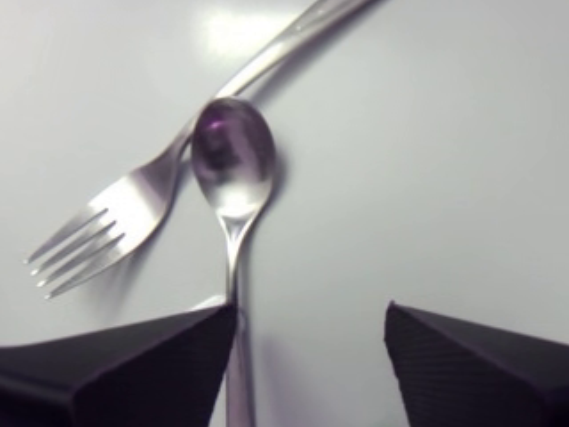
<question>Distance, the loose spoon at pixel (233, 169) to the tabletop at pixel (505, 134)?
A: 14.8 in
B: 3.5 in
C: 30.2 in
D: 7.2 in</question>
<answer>B</answer>
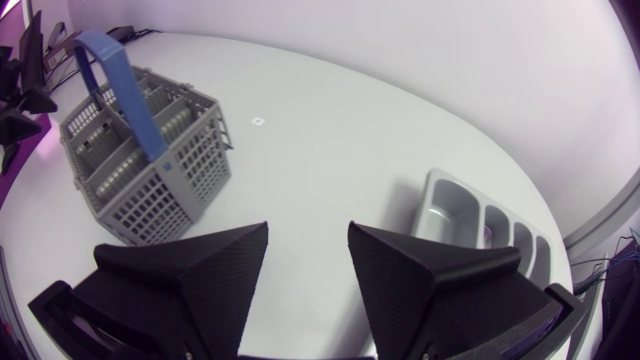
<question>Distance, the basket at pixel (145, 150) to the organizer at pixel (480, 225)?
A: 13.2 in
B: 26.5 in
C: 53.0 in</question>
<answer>A</answer>
